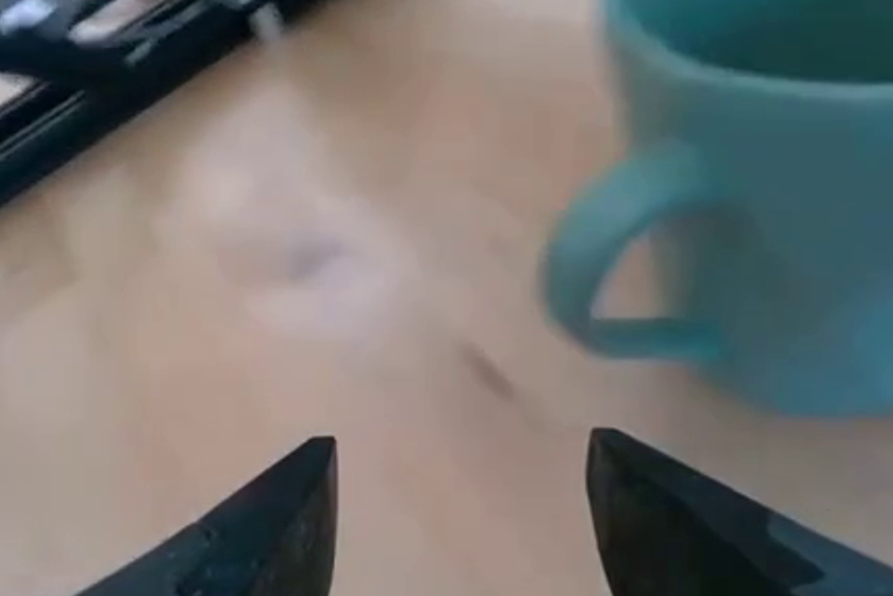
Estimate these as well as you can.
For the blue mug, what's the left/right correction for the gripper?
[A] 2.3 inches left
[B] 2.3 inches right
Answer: B
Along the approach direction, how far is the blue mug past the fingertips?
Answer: 0.4 inches
